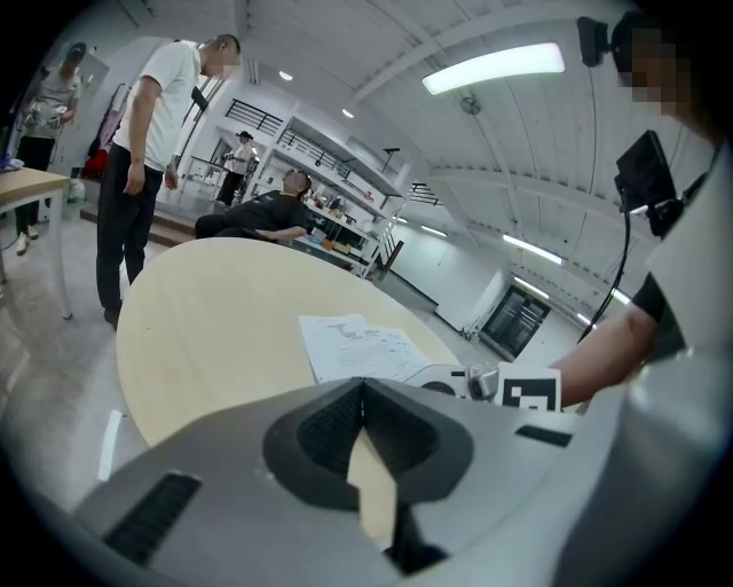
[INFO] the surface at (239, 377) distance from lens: 180 mm.
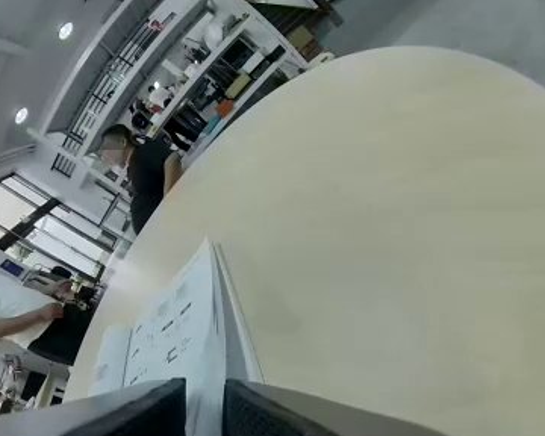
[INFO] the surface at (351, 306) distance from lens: 102 mm.
